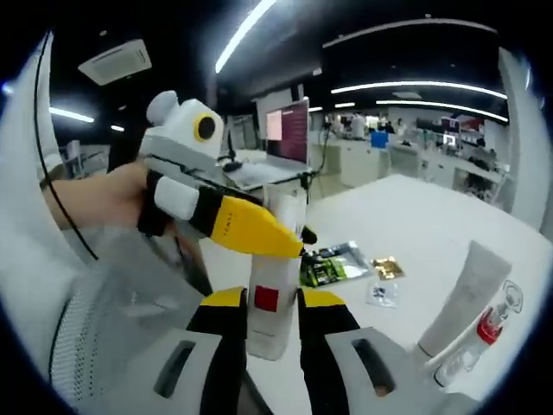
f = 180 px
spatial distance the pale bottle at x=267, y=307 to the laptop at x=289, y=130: 26.8 inches
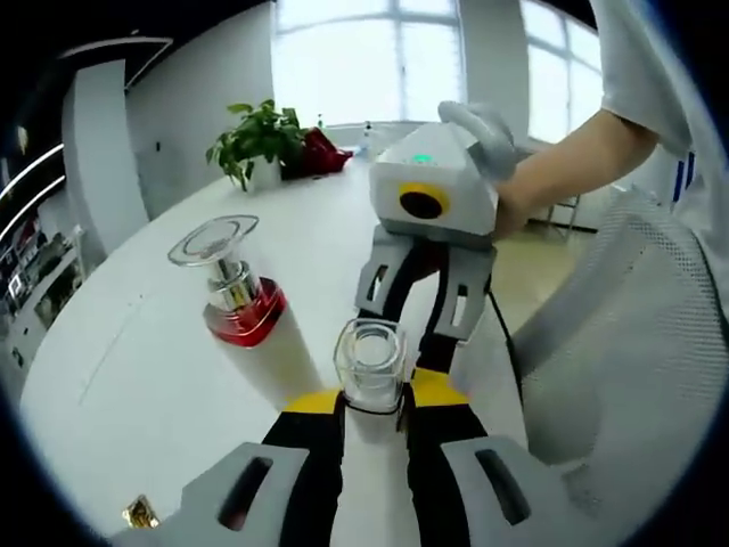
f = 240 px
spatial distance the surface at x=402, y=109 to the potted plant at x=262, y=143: 67.4 inches
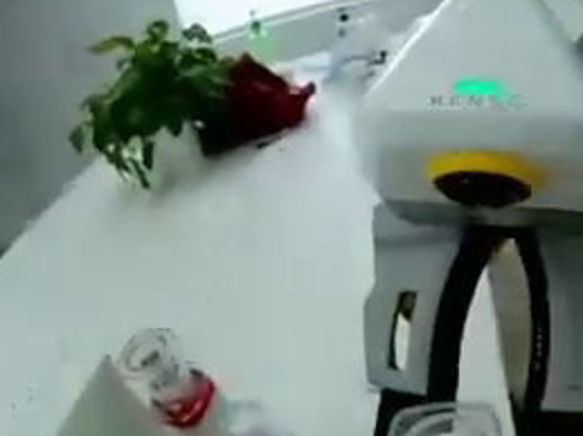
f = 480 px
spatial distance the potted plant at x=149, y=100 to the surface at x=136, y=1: 71.0 inches
